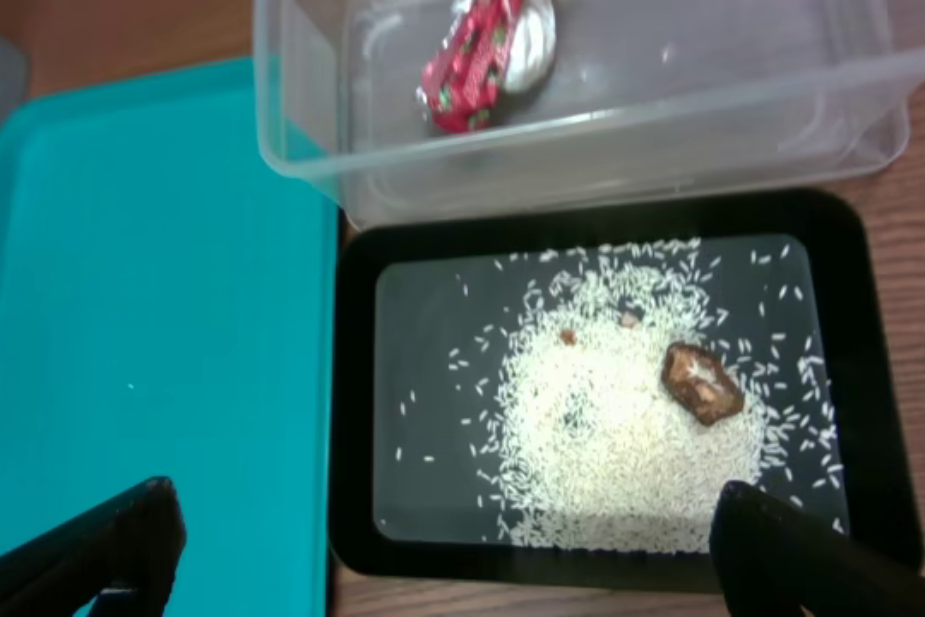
remaining TCP advance to the black tray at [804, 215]: 8.3 inches.
the black tray horizontal offset from tool tip: 7.3 inches to the right.
